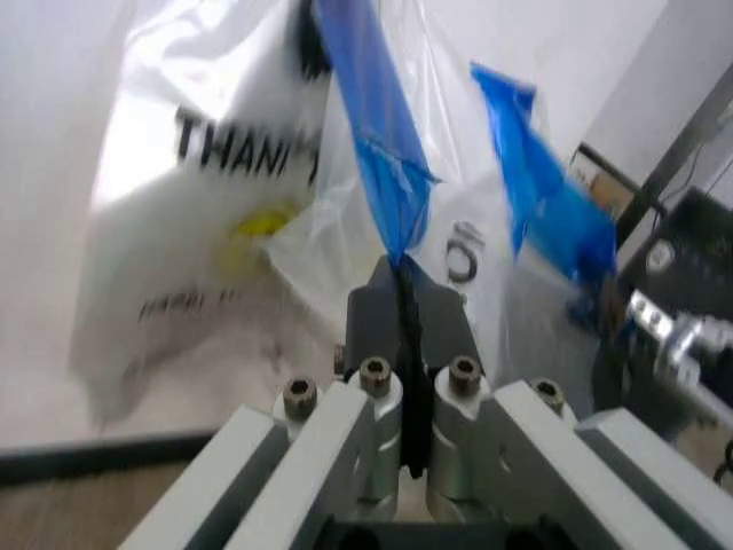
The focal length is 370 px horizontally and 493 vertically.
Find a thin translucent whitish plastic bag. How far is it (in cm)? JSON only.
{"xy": [210, 160], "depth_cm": 30.1}
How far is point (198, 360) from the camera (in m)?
0.45
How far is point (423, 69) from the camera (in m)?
0.42
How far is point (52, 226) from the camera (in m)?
0.34
